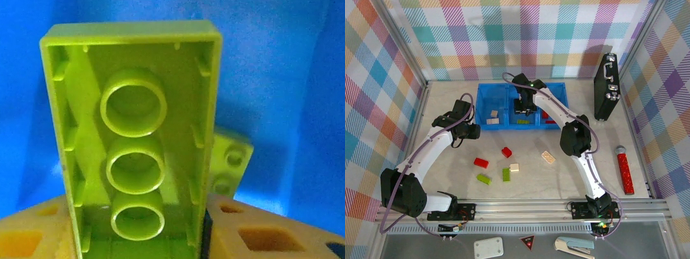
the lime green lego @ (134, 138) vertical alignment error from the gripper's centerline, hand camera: up: 3.0 cm
